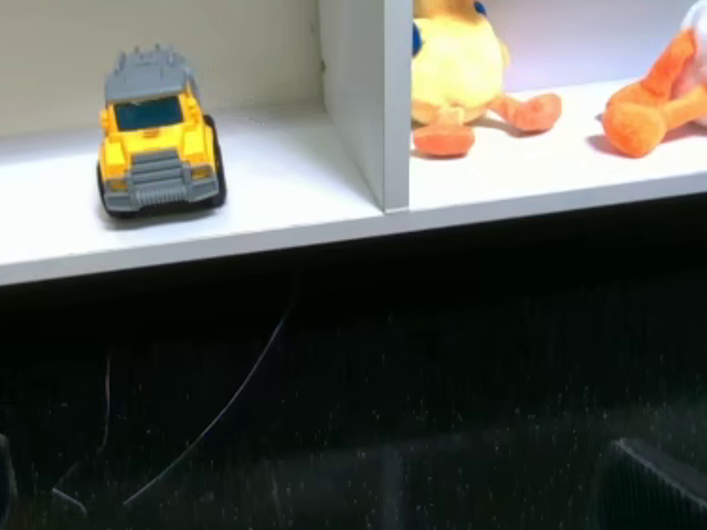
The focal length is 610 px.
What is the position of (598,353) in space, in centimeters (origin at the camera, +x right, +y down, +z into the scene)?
(13.7, 5.1, 36.7)

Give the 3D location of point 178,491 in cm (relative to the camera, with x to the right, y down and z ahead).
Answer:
(-8.3, 10.8, 27.7)

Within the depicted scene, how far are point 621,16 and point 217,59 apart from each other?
0.913 ft

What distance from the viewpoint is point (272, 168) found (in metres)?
0.36

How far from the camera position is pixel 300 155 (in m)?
0.38

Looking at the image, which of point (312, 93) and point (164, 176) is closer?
point (164, 176)

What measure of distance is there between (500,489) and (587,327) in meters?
0.14

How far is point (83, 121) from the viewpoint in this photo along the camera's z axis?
17.26 inches

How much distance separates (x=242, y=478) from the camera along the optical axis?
285mm

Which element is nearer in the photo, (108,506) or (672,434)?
(108,506)

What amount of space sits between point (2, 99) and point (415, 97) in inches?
11.63

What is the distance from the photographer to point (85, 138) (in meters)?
0.42

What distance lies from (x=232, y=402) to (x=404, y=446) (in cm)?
9.6

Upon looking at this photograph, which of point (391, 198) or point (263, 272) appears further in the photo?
point (263, 272)

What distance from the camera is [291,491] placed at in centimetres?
28.0

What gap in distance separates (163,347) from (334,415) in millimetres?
123

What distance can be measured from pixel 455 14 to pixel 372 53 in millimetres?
88

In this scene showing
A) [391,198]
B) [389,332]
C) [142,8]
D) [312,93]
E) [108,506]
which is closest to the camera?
[108,506]

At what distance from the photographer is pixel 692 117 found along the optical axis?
1.170 feet

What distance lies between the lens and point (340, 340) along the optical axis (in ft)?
1.24

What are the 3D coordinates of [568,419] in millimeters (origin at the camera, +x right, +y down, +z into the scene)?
(106, 78, 322)

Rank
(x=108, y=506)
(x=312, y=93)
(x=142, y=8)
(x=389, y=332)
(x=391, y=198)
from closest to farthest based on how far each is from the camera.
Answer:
(x=108, y=506) → (x=391, y=198) → (x=389, y=332) → (x=142, y=8) → (x=312, y=93)

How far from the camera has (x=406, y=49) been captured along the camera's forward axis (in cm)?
28.2
